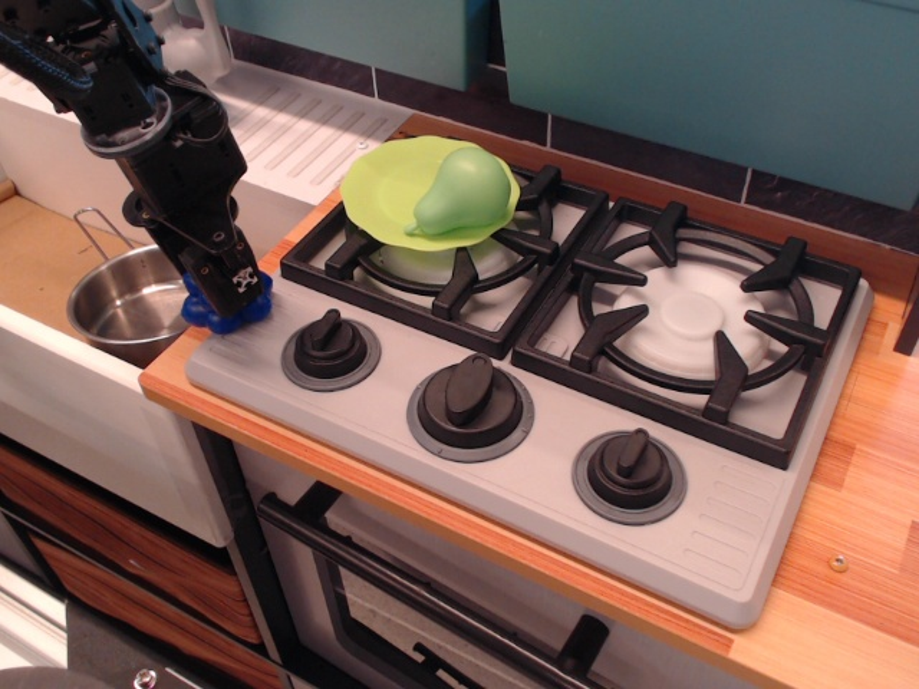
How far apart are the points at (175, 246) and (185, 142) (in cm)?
8.6
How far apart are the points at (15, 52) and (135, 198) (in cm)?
11.4
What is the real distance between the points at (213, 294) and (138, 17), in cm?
12.6
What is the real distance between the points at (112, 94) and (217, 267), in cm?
9.0
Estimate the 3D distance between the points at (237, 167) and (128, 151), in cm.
5.7
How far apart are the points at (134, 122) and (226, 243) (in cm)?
6.1
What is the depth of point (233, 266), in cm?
38.9
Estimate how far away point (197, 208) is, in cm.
39.5
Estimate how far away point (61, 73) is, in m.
0.333
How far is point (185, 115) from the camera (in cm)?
36.7
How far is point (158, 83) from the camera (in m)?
0.358
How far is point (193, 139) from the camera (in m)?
0.377
